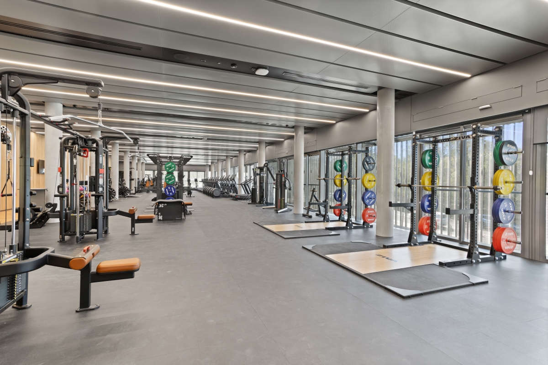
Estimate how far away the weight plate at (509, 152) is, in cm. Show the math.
Edges: (508, 140), (508, 165)
Real size ≈ 38.5 cm
Size in the image = 165 − 140 = 25 px
Focal length ≈ 270 px
Depth = focal length × real size / size in the image = 270 × 38.5 / 25 = 415.8 cm
